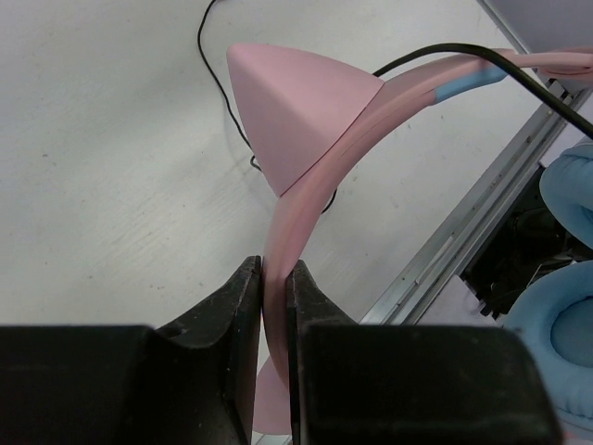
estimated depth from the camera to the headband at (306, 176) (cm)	11.2
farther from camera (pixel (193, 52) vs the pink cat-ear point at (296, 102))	pixel (193, 52)
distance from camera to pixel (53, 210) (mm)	295
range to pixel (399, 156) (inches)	16.0
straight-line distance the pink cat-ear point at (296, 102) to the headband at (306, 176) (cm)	2.2
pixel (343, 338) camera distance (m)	0.034
